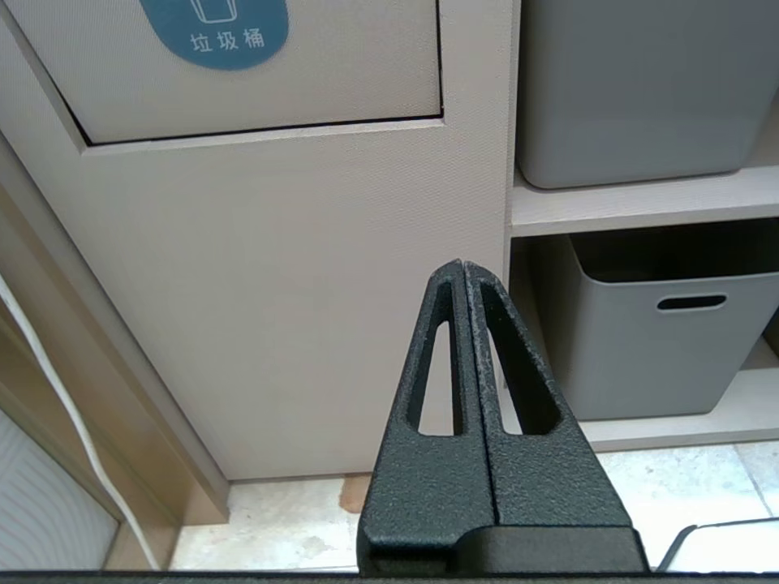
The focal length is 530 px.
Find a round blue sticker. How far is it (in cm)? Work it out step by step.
Position in the image: (224, 33)
Edge pixels: (157, 35), (286, 35)
Apparent size = 286 - 157 = 129 px
True size ~ 9.2 cm
Depth = focal length * true size / apparent size = 530 * 9.2 / 129 = 37.8 cm
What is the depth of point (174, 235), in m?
0.488
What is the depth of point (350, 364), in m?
0.621
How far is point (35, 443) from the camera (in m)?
0.549
